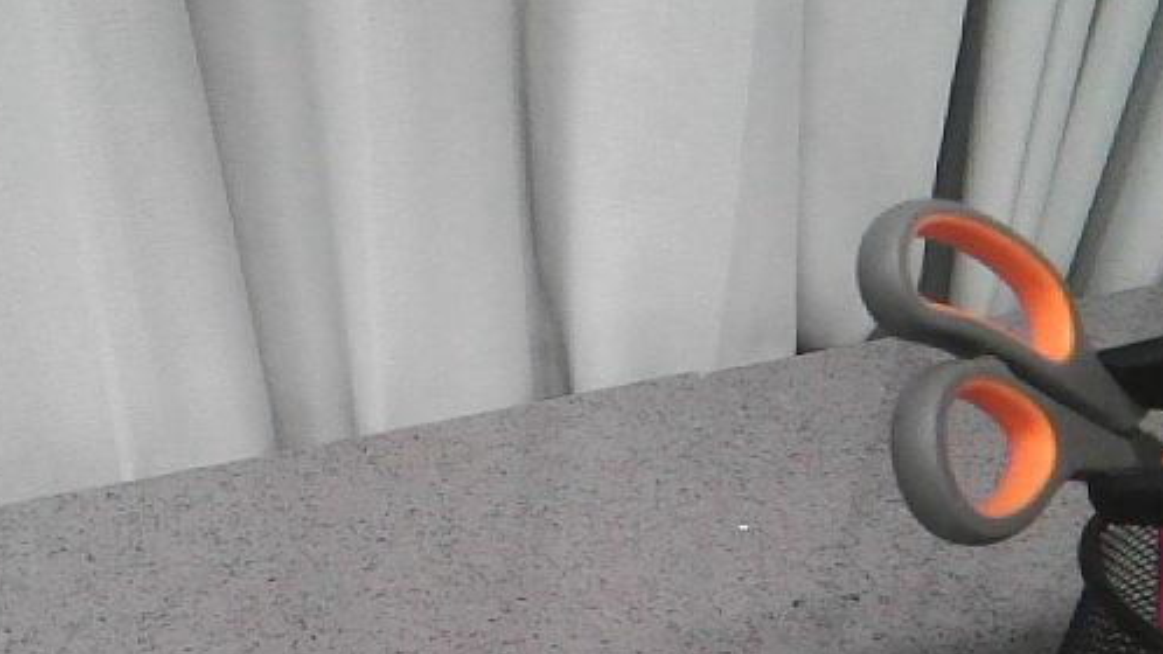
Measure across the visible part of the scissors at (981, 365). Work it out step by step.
Actual size ≈ 7.1 cm
Opposite edges: (902, 203), (1047, 498)
Size in the image = √((1047 − 902)² + (498 − 203)²) = 329 px
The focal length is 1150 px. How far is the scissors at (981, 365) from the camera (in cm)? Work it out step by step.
Depth = focal length × actual size / size in the image = 1150 × 7.1 / 329 = 24.8 cm
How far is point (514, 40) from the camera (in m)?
0.498
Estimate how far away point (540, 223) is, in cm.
55.3
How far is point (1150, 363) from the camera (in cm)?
26.9
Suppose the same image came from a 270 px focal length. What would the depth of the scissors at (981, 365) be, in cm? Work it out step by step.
Depth = focal length × actual size / size in the image = 270 × 7.1 / 329 = 5.8 cm
